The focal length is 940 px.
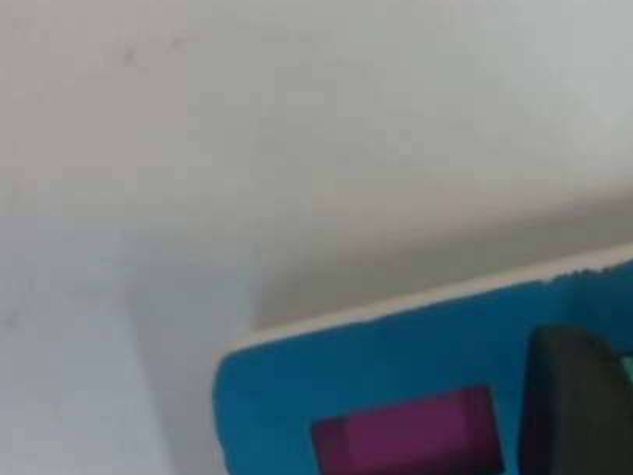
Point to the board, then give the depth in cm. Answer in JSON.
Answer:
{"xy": [276, 410], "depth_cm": 12.0}

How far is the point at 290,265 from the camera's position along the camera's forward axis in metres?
0.125

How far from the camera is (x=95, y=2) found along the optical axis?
0.117 meters

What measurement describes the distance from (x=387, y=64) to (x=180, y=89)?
0.027 metres

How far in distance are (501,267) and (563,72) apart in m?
0.027

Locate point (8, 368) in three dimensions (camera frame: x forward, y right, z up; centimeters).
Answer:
(12.8, -4.1, -1.7)

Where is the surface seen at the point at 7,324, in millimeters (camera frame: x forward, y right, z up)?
(127, -41, -12)

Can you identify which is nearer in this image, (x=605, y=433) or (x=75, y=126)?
(x=605, y=433)

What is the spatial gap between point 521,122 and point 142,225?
0.167 ft

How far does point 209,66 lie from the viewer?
0.390 ft

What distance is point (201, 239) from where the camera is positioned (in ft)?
0.407

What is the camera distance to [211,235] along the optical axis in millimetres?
124

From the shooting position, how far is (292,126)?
0.121m

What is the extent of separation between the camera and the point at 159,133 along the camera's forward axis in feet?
0.396

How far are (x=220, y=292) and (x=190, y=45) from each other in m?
0.032

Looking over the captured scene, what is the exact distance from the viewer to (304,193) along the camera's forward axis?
4.83 inches

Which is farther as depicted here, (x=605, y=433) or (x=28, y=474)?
(x=28, y=474)
